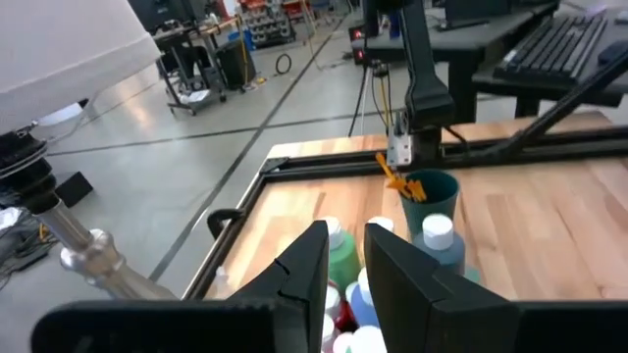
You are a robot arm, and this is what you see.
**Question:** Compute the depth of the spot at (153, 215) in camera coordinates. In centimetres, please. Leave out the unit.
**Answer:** 235.7

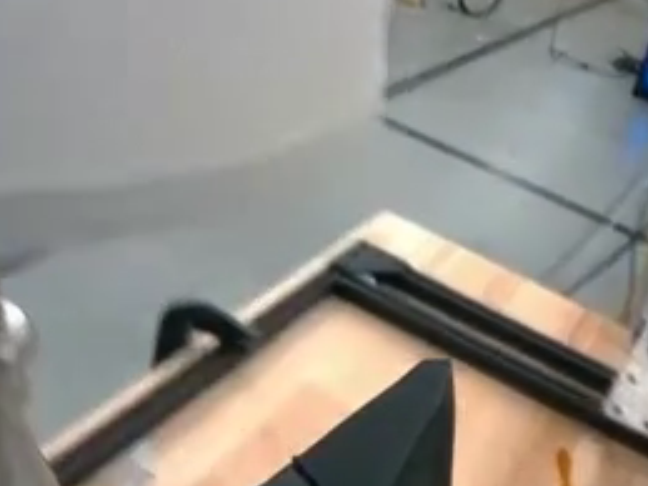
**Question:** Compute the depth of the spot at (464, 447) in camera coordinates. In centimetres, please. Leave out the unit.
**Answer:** 65.9

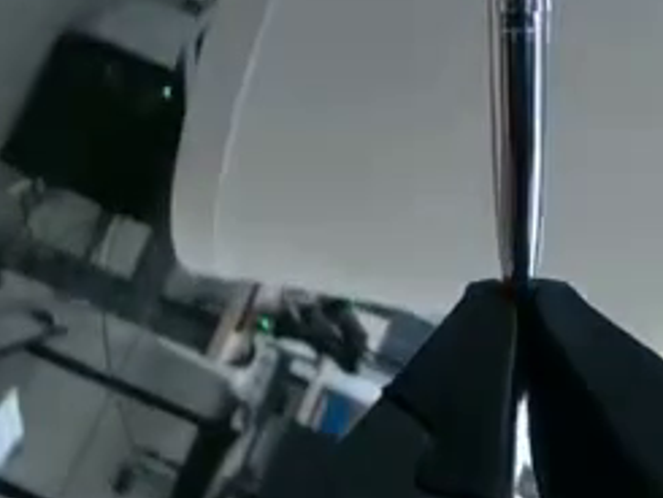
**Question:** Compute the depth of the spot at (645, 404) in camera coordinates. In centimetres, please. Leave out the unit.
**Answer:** 7.0

